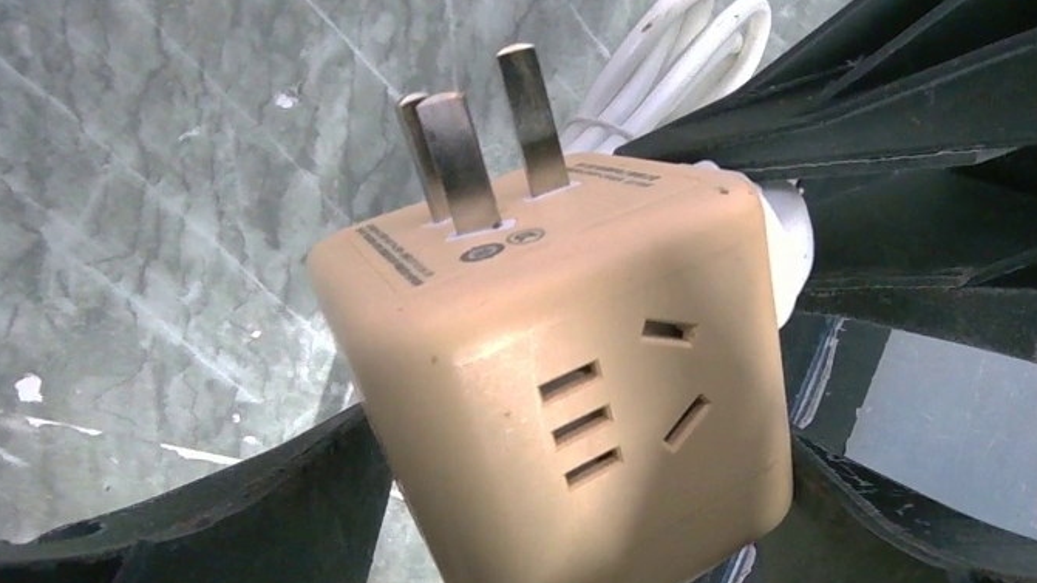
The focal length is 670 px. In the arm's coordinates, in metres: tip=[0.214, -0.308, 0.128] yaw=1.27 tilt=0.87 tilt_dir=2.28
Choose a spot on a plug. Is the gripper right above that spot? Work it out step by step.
Plug: pixel (549, 303)
Spot straight below the gripper: (412, 331)
Error right in the image ≈ -0.036 m, after correcting for the viewing angle (in raw pixels, the point is right of the landing spot)
Error up in the image ≈ 0.035 m
Image right, in the arm's axes = (cos(yaw), sin(yaw)) = (cos(1.27), sin(1.27)) = (0.296, 0.955)
Image up, in the arm's axes = (-sin(yaw), cos(yaw)) = (-0.955, 0.296)
Move = error right × image right + error up × image up = -0.036 × (0.296, 0.955) + 0.035 × (-0.955, 0.296) = (-0.044, -0.024) m
Target = tip + move = (0.214, -0.308) + (-0.044, -0.024) = (0.170, -0.332) m
Length of the move = √((-0.044)² + (-0.024)²) = 0.050 m
Lined up (within 0.02 m)? 0.050 ≥ 0.02, so no
